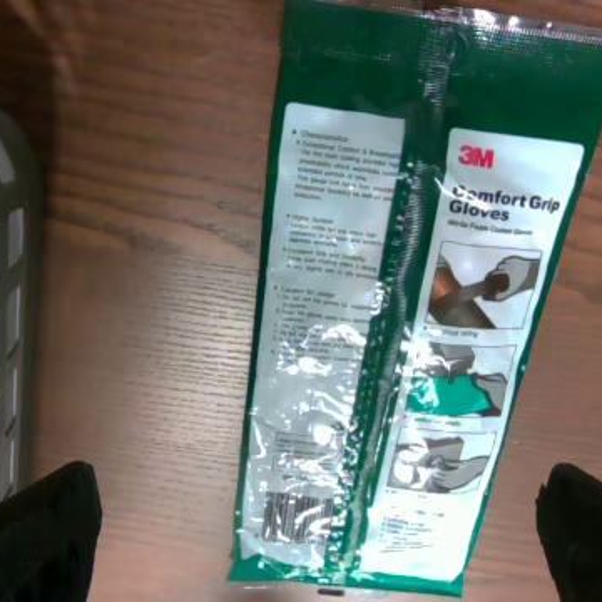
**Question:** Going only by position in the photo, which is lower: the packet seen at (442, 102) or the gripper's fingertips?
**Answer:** the gripper's fingertips

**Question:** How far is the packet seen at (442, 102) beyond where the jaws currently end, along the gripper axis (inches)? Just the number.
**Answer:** 6.6

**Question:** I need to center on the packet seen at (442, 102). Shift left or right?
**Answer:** right

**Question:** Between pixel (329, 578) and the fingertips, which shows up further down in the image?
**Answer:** pixel (329, 578)

